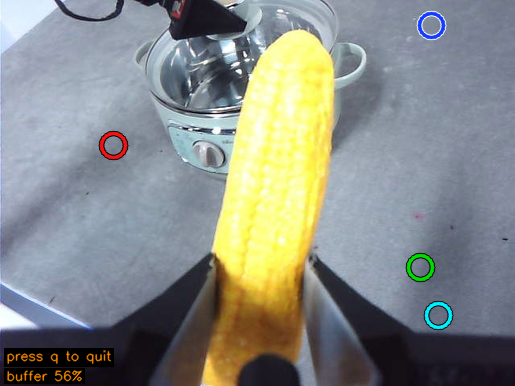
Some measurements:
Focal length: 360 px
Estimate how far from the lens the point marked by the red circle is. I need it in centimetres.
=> 58.1 cm
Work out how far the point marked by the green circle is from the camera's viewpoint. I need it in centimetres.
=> 38.8 cm
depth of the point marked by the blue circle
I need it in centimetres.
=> 60.9 cm
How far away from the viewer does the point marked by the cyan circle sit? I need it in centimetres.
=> 35.9 cm
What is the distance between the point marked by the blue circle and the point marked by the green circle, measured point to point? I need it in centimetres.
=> 43.7 cm
